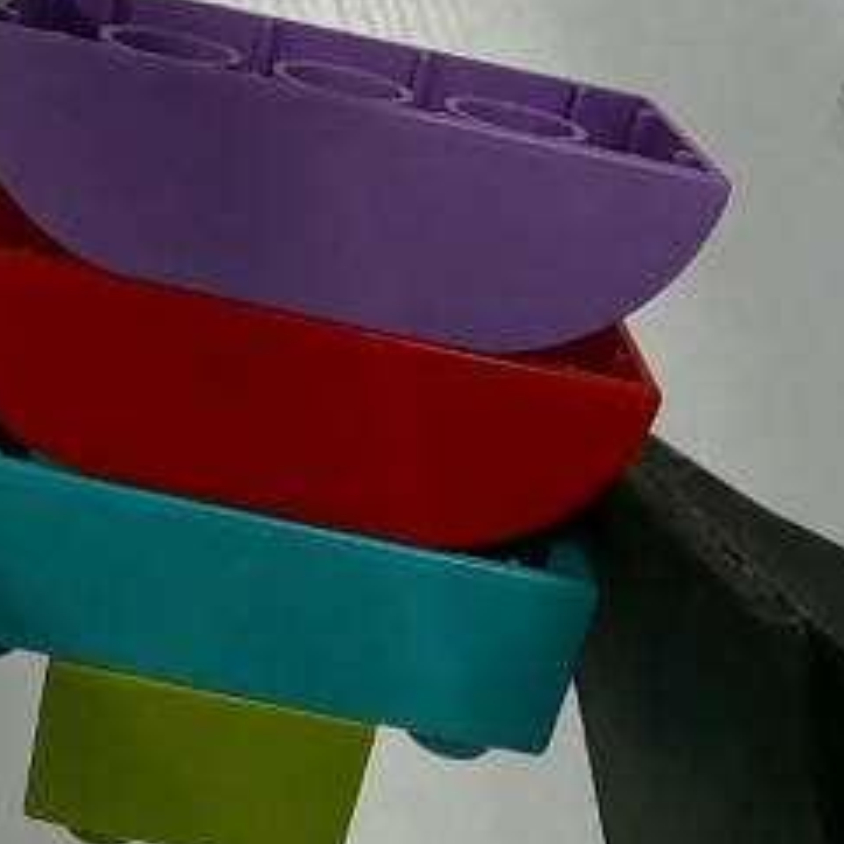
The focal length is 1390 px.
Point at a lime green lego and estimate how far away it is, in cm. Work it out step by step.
Position in the image: (190, 768)
Edges: (36, 742), (351, 808)
Size in the image = √((351 − 36)² + (808 − 742)²) = 322 px
Actual size ≈ 3.0 cm
Distance from the camera = focal length × actual size ÷ size in the image = 1390 × 3.0 ÷ 322 = 13.0 cm
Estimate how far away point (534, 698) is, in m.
0.123
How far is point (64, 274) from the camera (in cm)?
11.3
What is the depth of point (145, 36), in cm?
12.3
